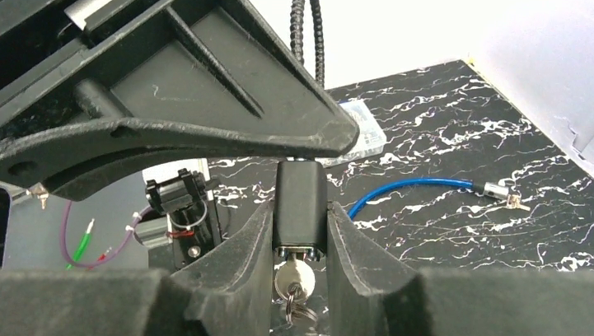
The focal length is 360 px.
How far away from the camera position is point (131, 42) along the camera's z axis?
0.118 metres

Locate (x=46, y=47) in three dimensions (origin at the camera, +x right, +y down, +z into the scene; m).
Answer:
(-0.082, -0.039, 0.116)

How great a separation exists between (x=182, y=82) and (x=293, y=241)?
6.8 cm

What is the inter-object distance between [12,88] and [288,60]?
8.7cm

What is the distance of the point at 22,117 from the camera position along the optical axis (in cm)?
10.8

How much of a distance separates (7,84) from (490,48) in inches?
39.25

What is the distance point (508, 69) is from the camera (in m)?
0.836

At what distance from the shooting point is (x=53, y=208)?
0.690 m

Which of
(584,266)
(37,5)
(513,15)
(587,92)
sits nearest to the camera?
(37,5)

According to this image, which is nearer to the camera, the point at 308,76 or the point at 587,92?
the point at 308,76

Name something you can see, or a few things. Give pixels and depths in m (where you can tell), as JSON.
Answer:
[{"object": "blue cable lock", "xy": [422, 181]}, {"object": "key", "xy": [290, 278], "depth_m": 0.125}]

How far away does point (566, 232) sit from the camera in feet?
1.964

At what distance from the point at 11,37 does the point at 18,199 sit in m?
0.748

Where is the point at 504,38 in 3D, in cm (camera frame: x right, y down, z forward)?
(49.2, -30.7, 82.3)

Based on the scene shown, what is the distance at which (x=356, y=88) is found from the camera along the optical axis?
2.898ft

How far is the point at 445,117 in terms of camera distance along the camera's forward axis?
79.9 centimetres

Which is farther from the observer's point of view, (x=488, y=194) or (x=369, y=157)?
(x=369, y=157)

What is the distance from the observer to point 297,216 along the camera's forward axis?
0.122 metres
